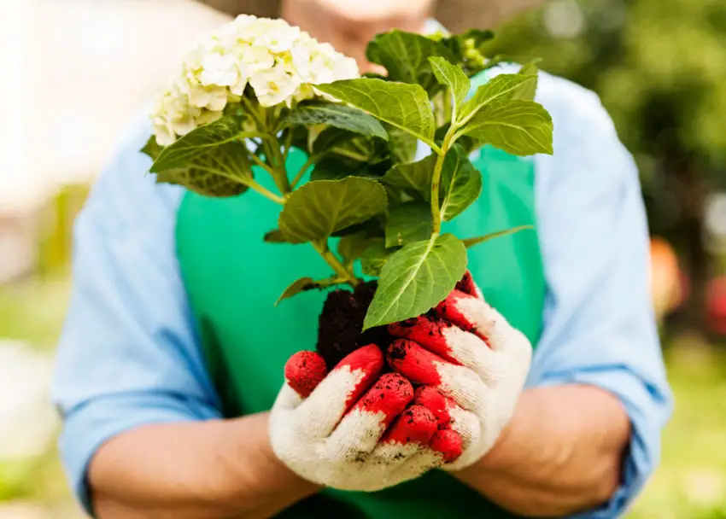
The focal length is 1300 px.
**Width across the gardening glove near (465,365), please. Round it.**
11cm

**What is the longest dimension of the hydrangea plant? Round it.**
27cm

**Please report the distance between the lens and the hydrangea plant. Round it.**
96cm

